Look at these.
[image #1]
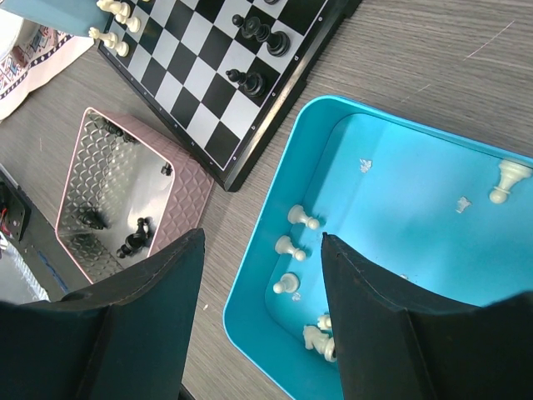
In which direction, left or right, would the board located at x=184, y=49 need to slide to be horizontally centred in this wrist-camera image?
right
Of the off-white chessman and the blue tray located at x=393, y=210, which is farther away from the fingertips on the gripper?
off-white chessman
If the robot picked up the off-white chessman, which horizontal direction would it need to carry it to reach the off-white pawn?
right
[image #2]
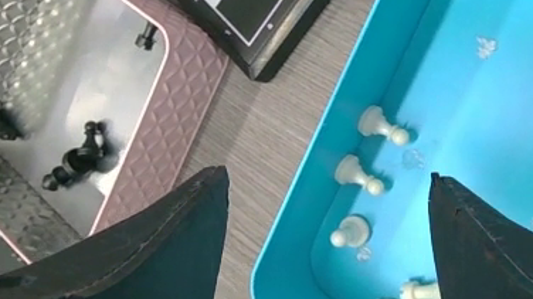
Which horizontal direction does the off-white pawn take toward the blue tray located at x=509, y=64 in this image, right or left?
right
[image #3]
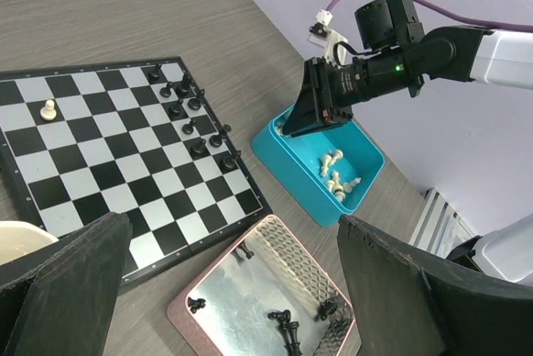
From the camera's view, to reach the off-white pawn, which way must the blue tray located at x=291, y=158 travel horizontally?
left
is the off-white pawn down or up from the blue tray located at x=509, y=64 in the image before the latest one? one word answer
down
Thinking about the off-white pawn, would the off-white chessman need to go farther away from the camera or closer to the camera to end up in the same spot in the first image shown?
closer
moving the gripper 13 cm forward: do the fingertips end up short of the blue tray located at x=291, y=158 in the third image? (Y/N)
Y.
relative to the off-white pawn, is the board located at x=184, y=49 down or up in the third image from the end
up
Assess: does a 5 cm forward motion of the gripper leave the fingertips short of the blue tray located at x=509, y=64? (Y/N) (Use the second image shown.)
Y.
